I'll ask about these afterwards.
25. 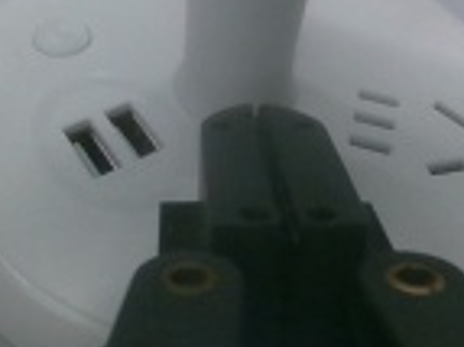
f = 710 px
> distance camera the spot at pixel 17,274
I'd estimate 10.9 centimeters.
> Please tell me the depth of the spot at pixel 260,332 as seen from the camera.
7.8 centimeters, roughly.
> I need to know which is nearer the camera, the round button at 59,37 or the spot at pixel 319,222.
The spot at pixel 319,222, by the look of it.
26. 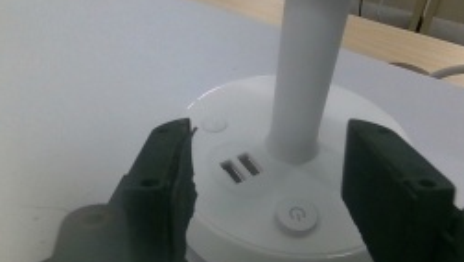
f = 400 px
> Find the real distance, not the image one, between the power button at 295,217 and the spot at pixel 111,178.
About 10.0 centimeters.
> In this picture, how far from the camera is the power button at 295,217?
It's about 14.8 centimeters away.
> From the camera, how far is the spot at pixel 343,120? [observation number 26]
Close to 19.4 centimeters.
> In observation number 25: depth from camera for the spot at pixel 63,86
It's about 13.4 centimeters away.
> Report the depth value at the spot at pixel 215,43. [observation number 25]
Close to 10.8 centimeters.
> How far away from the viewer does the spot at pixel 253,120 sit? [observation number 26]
19.2 centimeters, roughly.
